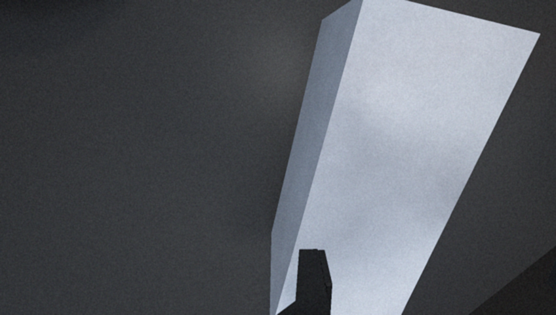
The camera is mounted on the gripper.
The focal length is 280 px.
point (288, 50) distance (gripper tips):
12.3 centimetres
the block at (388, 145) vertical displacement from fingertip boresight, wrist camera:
3.2 centimetres up
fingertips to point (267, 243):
13.2 centimetres
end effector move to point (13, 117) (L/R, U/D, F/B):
20.7 centimetres left, 2.7 centimetres up, 9.4 centimetres forward
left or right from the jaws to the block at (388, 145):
Left
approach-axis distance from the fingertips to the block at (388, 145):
2.0 centimetres
